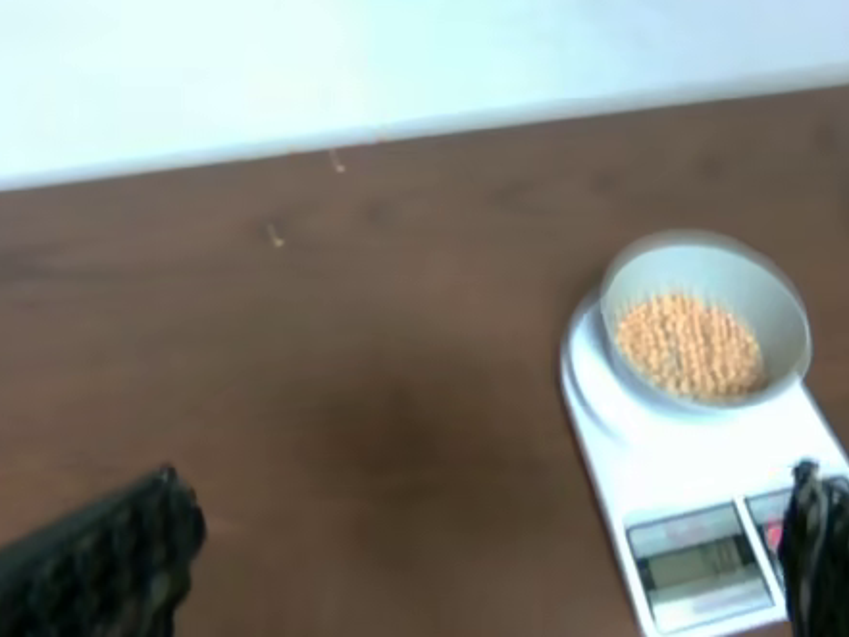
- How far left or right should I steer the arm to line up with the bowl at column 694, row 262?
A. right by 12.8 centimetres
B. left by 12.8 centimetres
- A
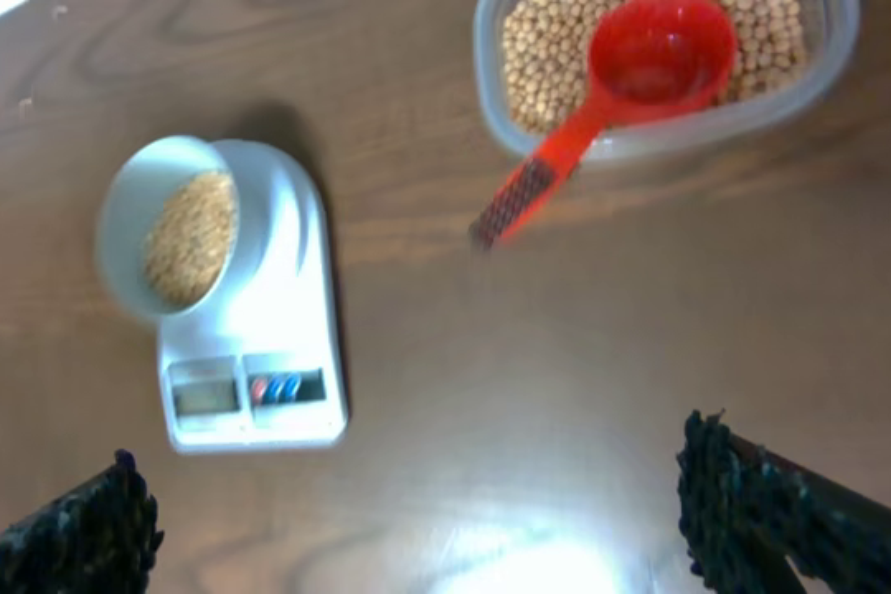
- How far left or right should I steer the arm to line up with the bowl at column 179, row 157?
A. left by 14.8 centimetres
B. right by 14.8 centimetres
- A
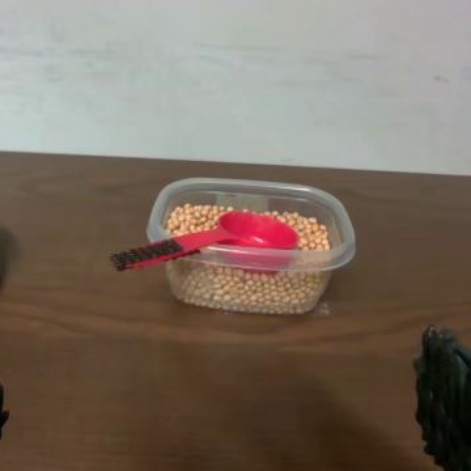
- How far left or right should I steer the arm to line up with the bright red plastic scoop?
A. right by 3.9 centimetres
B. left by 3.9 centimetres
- A
